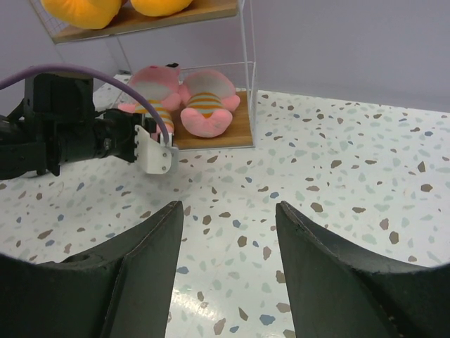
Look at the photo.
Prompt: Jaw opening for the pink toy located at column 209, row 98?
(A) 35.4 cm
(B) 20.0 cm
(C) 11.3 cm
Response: (C)

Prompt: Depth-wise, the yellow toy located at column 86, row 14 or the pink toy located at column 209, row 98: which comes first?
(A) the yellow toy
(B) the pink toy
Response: (A)

